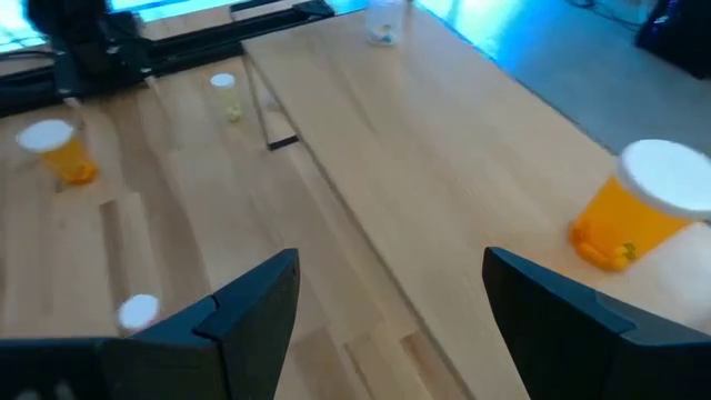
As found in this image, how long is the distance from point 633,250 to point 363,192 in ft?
0.515

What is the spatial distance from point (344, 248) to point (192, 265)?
6.13 inches

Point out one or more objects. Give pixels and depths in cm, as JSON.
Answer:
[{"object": "white cap", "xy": [669, 178], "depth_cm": 16.5}]

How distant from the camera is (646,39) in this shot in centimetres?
203.3

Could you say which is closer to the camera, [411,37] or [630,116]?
[411,37]

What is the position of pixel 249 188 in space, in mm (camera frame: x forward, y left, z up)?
(425, 132, 15)

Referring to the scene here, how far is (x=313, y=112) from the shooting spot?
287mm

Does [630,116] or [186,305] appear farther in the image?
[630,116]

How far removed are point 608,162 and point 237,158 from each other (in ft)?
1.275

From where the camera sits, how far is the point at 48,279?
1.151 ft

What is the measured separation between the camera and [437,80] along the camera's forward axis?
31.6 cm

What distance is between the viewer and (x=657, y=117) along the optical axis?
1723 millimetres

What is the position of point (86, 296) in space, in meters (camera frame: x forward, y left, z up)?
(0.342, 0.264, -0.091)

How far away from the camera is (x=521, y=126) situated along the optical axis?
285mm

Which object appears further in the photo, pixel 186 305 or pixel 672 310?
pixel 186 305

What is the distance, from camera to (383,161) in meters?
0.257

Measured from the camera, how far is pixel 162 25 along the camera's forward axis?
62.6 centimetres

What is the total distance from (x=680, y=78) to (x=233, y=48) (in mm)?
2376
